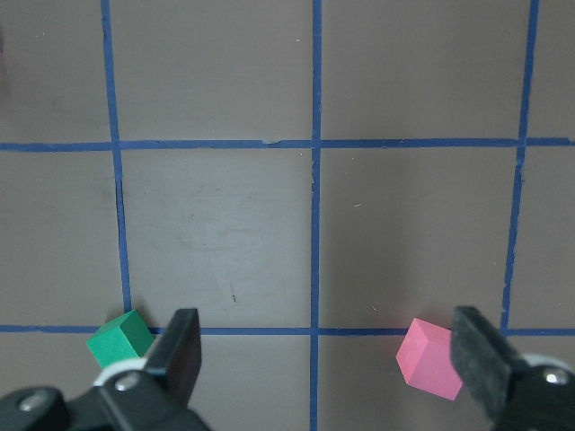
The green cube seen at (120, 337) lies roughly 40.0 centimeters from the fingertips.
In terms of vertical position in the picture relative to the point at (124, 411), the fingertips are further up.
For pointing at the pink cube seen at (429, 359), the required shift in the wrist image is down.
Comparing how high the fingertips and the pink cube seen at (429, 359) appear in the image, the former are higher.
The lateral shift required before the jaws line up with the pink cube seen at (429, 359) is 13.3 centimeters to the right.
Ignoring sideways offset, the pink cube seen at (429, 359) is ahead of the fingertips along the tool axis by 28.0 centimeters.
